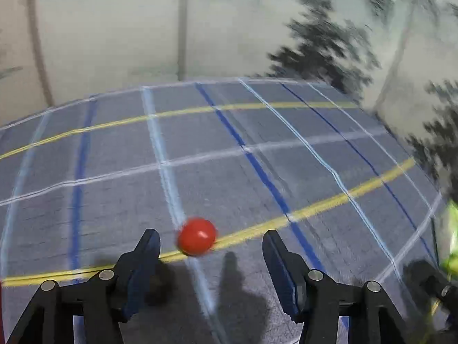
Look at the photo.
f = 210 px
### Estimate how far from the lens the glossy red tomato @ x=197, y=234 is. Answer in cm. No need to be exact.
16 centimeters.

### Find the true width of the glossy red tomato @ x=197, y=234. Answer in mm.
29 millimeters.

